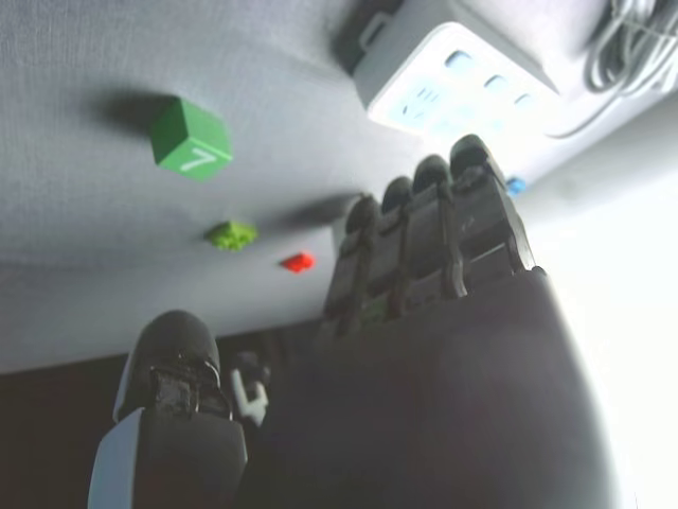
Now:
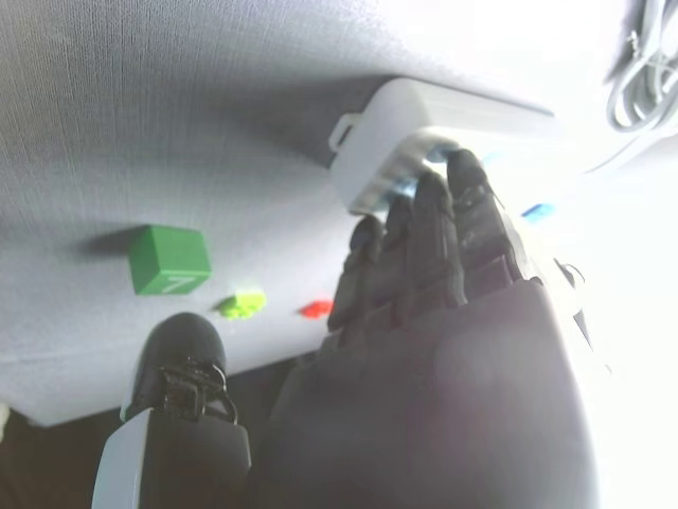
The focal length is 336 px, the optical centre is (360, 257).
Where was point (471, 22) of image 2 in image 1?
out of view
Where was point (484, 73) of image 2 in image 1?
[496, 0]
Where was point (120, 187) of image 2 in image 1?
[164, 39]
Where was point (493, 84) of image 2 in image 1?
[500, 15]
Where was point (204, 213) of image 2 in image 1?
[230, 98]
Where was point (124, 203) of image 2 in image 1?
[162, 61]
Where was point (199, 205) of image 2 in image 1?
[228, 85]
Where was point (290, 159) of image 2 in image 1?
[320, 52]
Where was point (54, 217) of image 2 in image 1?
[91, 61]
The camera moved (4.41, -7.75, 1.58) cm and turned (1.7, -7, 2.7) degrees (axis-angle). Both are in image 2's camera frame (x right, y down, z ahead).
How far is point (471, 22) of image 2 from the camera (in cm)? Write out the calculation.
Match in image 1: out of view, so can't triangulate
Depth by eye ≈ 20.2 cm
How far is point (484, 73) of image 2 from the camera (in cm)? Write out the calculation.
Match in image 1: (496, 0)
Lens distortion: too large to triangulate
Depth by eye ≈ 25.0 cm
